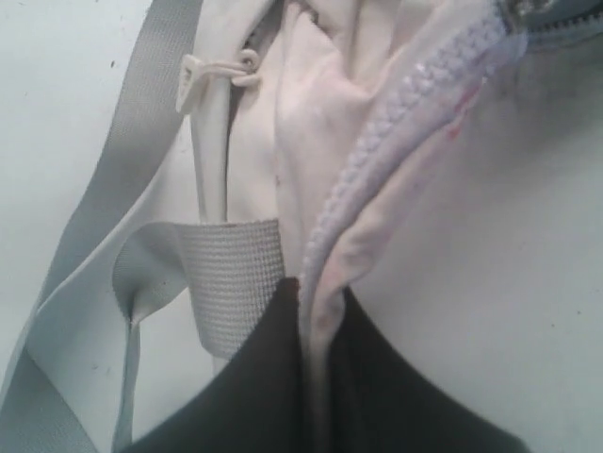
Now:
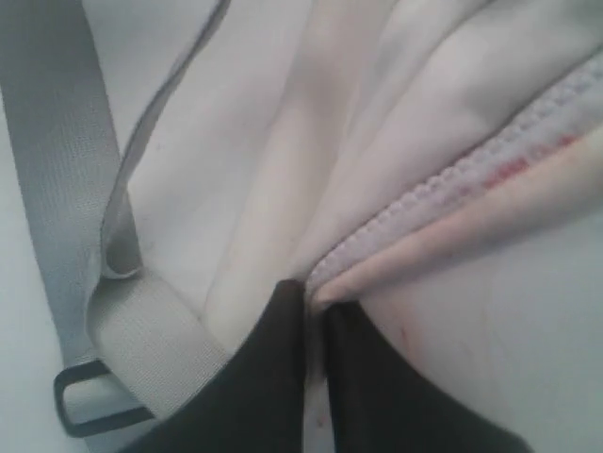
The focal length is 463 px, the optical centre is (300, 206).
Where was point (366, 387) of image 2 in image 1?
on the gripper
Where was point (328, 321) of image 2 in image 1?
on the gripper
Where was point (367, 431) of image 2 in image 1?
on the gripper
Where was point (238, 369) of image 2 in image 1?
on the gripper
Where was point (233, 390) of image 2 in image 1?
on the gripper
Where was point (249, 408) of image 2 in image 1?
on the gripper
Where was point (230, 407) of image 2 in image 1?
on the gripper
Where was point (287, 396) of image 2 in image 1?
on the gripper
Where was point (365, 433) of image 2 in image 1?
on the gripper
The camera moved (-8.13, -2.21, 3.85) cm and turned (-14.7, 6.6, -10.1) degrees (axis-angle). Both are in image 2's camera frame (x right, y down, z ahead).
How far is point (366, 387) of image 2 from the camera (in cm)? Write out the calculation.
In image 1: it moves with the camera, so can't triangulate
Depth by eye ~ 7.3 cm
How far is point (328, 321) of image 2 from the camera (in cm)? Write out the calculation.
In image 1: it moves with the camera, so can't triangulate
Depth by eye ~ 9.7 cm
